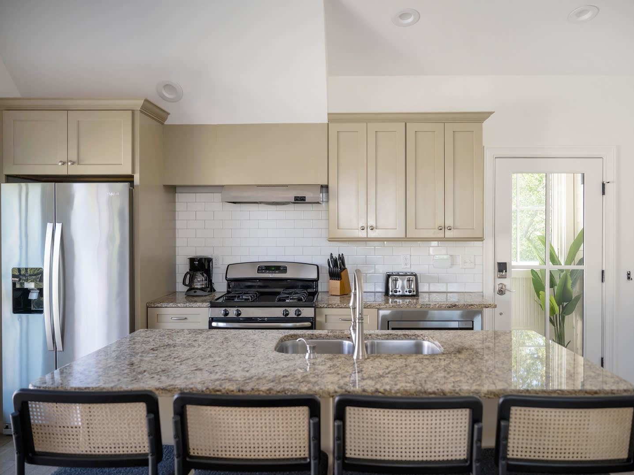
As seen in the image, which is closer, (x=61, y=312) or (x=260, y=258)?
(x=61, y=312)

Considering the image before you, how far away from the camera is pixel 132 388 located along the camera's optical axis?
1.38 m

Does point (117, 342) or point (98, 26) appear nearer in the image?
point (117, 342)

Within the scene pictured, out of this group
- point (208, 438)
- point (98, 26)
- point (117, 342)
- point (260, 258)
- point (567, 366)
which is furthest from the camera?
point (260, 258)

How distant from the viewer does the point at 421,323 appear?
3196mm

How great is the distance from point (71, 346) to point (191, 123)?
1.90 meters

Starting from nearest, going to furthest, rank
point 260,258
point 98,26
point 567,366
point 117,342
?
1. point 567,366
2. point 117,342
3. point 98,26
4. point 260,258

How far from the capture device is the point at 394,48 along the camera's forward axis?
3.39m

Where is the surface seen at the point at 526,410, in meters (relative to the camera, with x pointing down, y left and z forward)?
(0.49, -0.59, 1.19)

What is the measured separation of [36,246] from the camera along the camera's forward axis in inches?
118

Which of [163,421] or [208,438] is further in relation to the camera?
[163,421]

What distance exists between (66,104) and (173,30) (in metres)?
0.96

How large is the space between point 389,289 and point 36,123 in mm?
2948

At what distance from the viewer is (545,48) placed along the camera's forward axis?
3.35 m

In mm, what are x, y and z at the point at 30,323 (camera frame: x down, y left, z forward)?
(603, 1990, 3007)

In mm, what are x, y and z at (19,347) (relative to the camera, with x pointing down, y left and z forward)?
(767, 2071, 3015)

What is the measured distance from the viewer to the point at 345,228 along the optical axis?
11.4 feet

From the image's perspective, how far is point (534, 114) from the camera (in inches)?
144

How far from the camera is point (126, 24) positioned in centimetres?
291

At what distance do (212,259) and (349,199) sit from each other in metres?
1.36

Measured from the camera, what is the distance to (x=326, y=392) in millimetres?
1342

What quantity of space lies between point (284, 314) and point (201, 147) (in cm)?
154

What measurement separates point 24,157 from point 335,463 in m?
3.13
